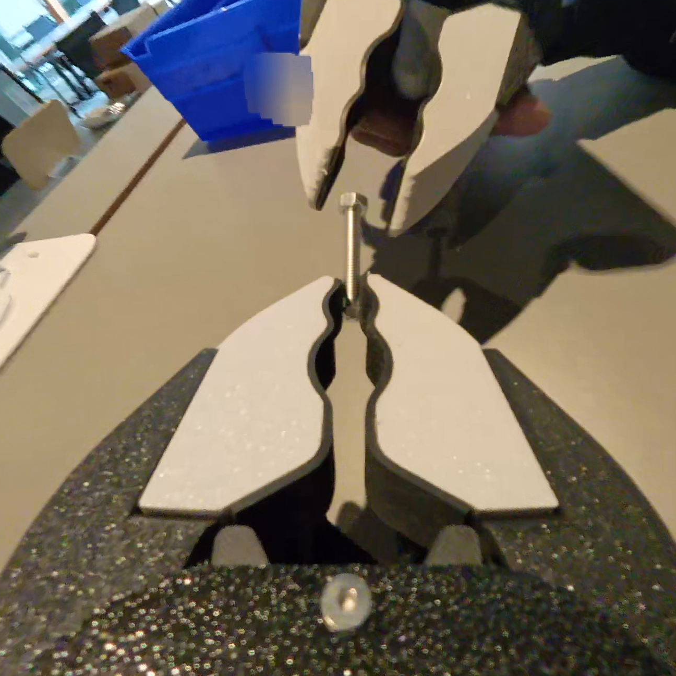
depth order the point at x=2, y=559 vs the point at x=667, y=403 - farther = The point at x=2, y=559.
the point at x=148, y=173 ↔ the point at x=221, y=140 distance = 4 in.
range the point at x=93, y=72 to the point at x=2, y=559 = 126 in.
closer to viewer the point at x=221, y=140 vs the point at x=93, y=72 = The point at x=221, y=140.
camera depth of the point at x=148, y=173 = 18 in.
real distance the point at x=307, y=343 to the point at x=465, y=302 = 5 in.
